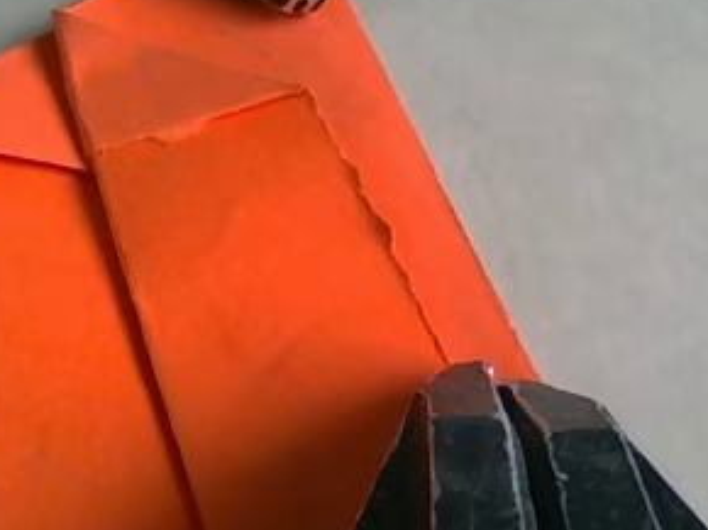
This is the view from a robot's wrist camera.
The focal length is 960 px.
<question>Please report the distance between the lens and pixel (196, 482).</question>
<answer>9.6 centimetres</answer>
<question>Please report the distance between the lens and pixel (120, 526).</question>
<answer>9.3 centimetres</answer>
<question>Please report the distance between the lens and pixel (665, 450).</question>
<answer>10.4 centimetres</answer>
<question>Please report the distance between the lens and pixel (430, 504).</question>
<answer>6.8 centimetres</answer>
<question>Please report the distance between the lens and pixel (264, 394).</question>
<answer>10.4 centimetres</answer>
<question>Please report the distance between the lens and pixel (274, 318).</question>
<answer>11.0 centimetres</answer>
